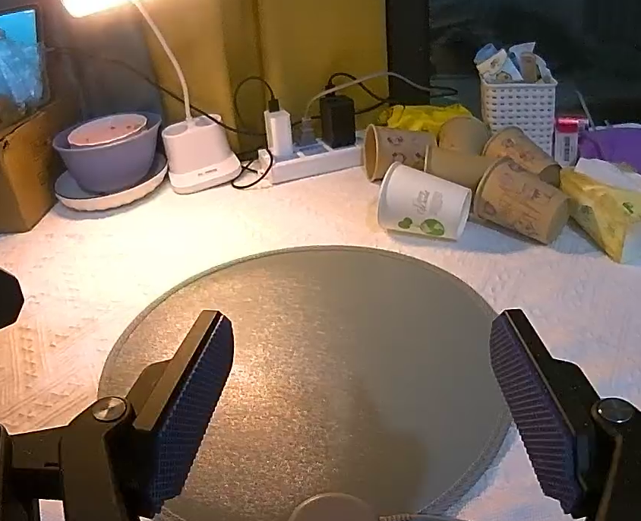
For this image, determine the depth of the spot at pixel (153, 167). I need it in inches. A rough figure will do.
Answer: The spot at pixel (153, 167) sits about 25 inches away.
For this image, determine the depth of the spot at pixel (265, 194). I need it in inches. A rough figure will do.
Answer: The spot at pixel (265, 194) sits about 23 inches away.
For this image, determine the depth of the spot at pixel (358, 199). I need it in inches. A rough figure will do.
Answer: The spot at pixel (358, 199) sits about 22 inches away.
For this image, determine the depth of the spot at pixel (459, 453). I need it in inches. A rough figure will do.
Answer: The spot at pixel (459, 453) sits about 10 inches away.
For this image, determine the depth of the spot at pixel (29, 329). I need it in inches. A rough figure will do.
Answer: The spot at pixel (29, 329) sits about 15 inches away.
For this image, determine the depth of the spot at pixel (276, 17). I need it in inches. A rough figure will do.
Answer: The spot at pixel (276, 17) sits about 22 inches away.
